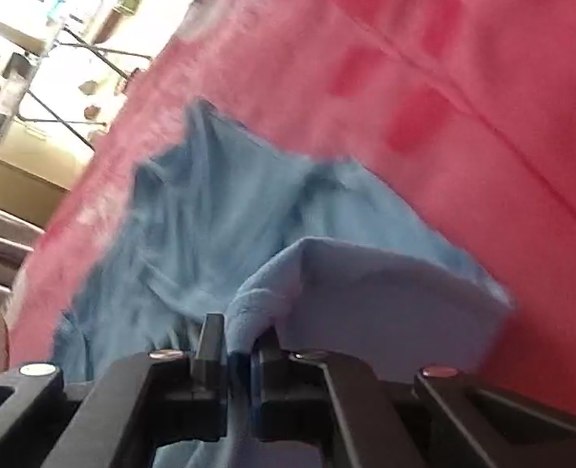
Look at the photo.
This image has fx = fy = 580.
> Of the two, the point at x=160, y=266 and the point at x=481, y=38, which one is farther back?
the point at x=160, y=266
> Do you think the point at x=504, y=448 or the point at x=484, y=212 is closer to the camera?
the point at x=504, y=448
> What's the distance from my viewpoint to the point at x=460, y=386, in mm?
87 millimeters
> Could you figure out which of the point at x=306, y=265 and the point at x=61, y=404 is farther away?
the point at x=306, y=265
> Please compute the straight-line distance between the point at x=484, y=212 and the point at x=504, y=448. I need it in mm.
196 millimeters
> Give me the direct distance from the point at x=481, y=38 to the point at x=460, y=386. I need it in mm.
262 millimeters
